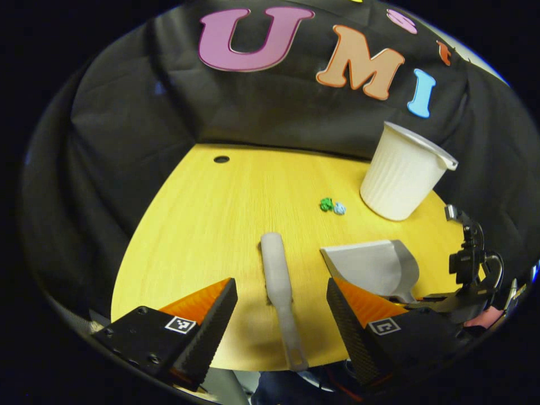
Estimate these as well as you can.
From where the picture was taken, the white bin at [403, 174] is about 32 cm away.
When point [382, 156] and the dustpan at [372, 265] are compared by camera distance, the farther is point [382, 156].
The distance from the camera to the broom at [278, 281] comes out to 22 cm.
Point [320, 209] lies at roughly 42 cm from the camera.
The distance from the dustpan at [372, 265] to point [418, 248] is 18 cm.
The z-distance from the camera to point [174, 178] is 45 cm.
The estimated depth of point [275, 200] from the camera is 42 cm.
